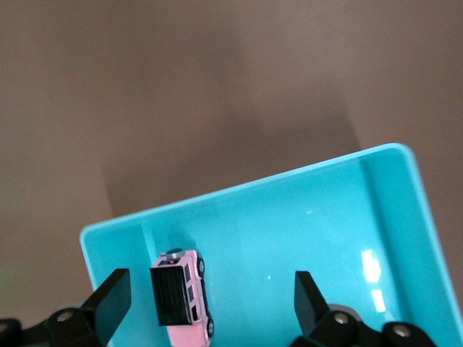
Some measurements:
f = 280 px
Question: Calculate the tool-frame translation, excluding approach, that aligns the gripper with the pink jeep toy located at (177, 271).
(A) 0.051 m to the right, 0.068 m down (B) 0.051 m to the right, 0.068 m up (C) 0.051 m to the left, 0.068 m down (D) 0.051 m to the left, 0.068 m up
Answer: C

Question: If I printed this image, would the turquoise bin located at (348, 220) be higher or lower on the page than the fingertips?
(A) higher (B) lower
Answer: A

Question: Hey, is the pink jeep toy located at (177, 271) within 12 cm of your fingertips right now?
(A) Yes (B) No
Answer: B

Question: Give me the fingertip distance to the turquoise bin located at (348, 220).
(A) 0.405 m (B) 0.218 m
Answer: B

